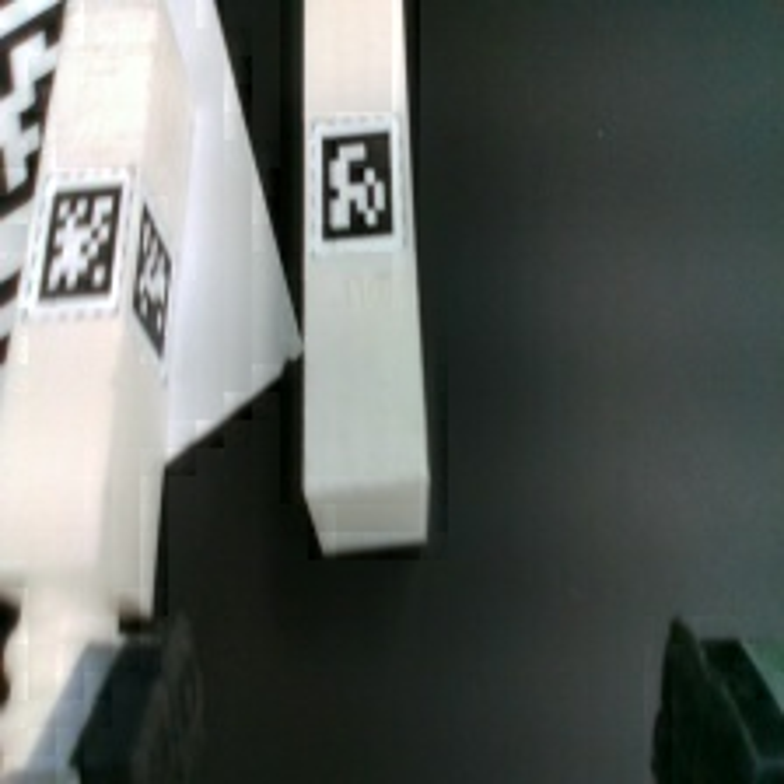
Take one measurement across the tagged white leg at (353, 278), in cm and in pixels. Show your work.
True span ≈ 2.9 cm
Opposite edges: (306, 278), (414, 278)
Apparent span = 414 - 306 = 108 px
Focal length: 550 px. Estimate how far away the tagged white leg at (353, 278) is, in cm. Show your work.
Distance = focal length * true span / apparent span = 550 * 2.9 / 108 = 14.8 cm
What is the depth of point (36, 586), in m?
0.131
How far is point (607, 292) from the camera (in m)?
0.179
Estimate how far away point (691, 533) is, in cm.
15.9
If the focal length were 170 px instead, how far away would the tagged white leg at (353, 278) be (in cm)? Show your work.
Distance = focal length * true span / apparent span = 170 * 2.9 / 108 = 4.6 cm
